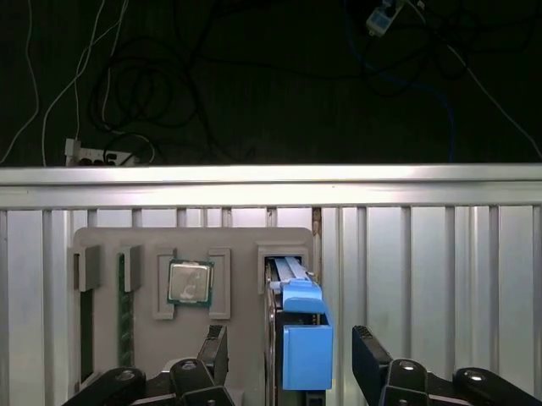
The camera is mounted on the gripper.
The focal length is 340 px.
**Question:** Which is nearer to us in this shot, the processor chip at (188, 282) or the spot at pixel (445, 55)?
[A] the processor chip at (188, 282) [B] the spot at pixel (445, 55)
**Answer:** A

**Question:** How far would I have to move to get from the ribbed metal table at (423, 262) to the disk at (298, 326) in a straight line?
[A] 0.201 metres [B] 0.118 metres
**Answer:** A

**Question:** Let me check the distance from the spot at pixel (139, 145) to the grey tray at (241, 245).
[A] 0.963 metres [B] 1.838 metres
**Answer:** A

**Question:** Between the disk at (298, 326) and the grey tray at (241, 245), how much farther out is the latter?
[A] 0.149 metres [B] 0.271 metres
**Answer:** A

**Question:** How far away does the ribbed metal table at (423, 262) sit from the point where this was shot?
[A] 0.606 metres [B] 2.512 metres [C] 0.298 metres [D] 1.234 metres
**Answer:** C

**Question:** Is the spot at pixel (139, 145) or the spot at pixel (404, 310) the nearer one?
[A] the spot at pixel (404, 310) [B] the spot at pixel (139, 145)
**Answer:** A

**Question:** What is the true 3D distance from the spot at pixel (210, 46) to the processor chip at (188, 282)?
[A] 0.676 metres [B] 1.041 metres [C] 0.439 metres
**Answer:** B

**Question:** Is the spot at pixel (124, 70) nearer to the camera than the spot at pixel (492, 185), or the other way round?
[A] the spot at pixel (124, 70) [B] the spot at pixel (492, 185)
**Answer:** B

